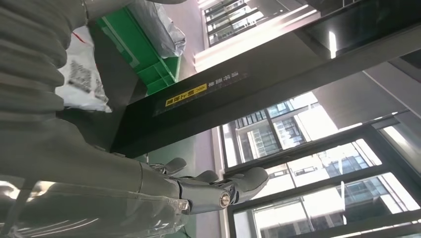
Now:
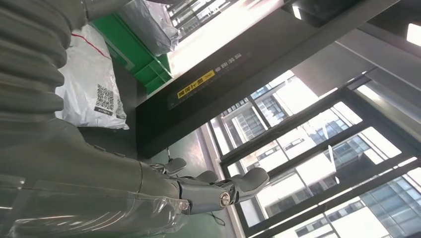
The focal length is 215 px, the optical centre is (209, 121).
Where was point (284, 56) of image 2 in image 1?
[280, 83]
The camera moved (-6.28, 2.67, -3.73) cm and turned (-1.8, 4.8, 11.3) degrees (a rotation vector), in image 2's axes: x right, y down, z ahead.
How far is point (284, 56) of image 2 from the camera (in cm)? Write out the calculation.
Same point in image 1: (280, 83)
Lens distortion: small
With the camera's turn undone = (280, 83) rotated by (1.8, -4.8, -11.3) degrees = (252, 66)
Shift in x = 252 - 284 = -32 px
Pixels from centre = 252 - 209 = 43 px
Depth = (focal length · move right - pixels from centre · move ahead) / shift = (215 · (-6.28) - 43 · (-3.73)) / (-32) = (-1350.2 - (-160.39)) / (-32) = -1189.81 / (-32) = 37.2 cm
